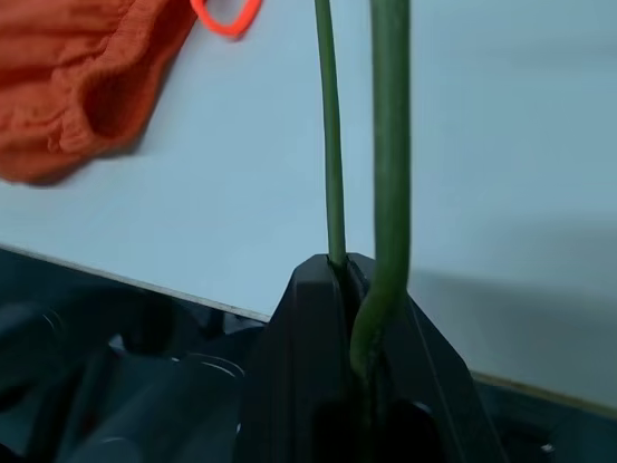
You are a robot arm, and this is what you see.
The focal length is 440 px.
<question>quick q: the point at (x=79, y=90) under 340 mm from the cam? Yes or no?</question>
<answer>yes</answer>
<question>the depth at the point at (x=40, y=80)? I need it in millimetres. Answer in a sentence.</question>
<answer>The point at (x=40, y=80) has a depth from the camera of 207 mm.</answer>
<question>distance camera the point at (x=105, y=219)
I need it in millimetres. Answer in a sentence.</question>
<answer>The point at (x=105, y=219) lies at roughly 202 mm from the camera.</answer>
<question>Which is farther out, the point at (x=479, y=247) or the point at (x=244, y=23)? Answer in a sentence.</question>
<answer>Depth comparison of the point at (x=479, y=247) and the point at (x=244, y=23): the farther is the point at (x=244, y=23).</answer>
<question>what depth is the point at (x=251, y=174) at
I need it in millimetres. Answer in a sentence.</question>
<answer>From the lens, the point at (x=251, y=174) is about 177 mm away.</answer>
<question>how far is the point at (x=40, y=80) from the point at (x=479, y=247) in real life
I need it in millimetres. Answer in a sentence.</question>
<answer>The distance of the point at (x=479, y=247) from the point at (x=40, y=80) is about 212 mm.</answer>
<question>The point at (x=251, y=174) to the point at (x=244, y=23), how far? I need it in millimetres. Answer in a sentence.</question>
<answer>The actual distance between the point at (x=251, y=174) and the point at (x=244, y=23) is close to 70 mm.</answer>
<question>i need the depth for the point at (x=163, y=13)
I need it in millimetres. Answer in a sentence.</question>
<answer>Judging by eye, the point at (x=163, y=13) is 197 mm from the camera.</answer>
